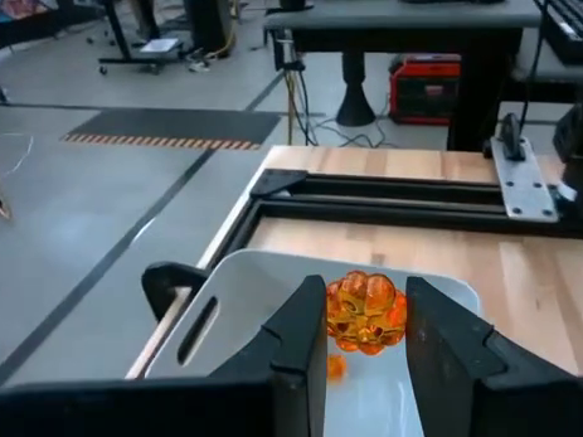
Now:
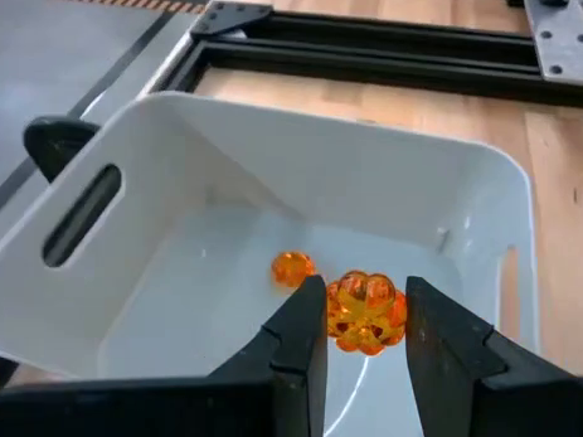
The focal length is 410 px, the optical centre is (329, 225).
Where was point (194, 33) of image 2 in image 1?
[252, 193]
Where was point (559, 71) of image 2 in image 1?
[519, 211]
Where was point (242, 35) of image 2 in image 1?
[286, 194]
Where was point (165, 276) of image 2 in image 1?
hidden
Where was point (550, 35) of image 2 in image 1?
[513, 184]
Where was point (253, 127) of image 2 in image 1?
[302, 269]
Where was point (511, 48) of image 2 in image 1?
[485, 194]
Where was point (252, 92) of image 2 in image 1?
[295, 235]
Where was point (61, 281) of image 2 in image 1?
[184, 374]
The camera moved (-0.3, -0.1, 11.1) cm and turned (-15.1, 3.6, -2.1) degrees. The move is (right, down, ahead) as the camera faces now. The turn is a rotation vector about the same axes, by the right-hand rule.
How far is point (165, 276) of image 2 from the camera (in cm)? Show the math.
Match in image 1: hidden, so can't triangulate
Estimated depth: about 23.2 cm
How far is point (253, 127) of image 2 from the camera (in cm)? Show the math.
Match in image 1: (302, 269)
Lens distortion: small
Without the rotation = (302, 269) rotated by (15.1, -3.6, 2.1) degrees = (276, 159)
Shift in y = 159 - 127 = 32 px
Pixels from centre = 159 - 225 = -66 px
Depth = (focal length * move down - pixels from centre * move ahead) / shift = (410 * (-0.1) - (-66) * 11.1) / 32 = (-41 - (-732.6)) / 32 = 691.6 / 32 = 21.6 cm
